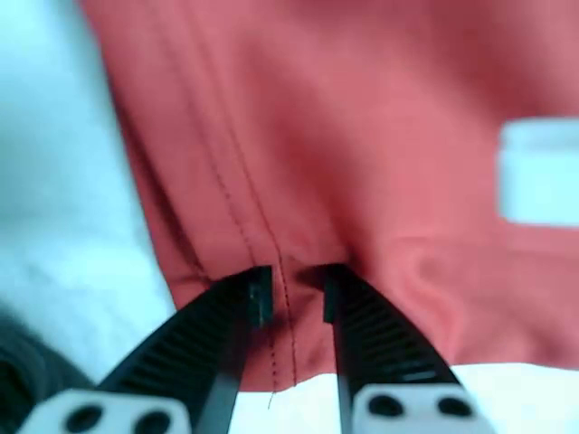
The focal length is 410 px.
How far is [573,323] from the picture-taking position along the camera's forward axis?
144 millimetres

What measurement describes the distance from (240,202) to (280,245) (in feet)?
0.07

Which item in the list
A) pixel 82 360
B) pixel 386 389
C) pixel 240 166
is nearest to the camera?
pixel 386 389

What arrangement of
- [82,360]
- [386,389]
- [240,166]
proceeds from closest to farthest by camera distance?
1. [386,389]
2. [240,166]
3. [82,360]

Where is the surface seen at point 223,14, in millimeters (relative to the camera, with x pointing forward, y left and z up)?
(93, 15, 46)

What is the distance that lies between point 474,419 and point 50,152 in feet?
0.36

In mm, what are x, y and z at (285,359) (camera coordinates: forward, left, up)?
(146, 1, -51)

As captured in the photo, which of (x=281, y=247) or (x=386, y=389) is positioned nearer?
(x=386, y=389)

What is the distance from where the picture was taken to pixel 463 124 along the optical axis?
0.11m

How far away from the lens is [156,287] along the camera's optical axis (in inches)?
4.96

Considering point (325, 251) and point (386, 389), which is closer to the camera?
point (386, 389)

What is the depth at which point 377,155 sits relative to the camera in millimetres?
115

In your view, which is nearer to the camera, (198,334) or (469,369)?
(198,334)

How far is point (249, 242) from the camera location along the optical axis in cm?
12.3

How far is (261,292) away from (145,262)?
0.04 m

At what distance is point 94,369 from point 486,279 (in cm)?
13.9

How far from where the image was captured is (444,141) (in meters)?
0.12

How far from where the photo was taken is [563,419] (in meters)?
0.17

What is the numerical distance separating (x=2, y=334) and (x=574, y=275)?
182mm

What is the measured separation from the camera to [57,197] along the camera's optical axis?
11.0cm

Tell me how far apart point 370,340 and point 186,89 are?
0.07 metres

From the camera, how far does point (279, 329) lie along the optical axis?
0.14 metres

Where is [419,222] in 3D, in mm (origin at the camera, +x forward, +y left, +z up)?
(127, -41, -2)
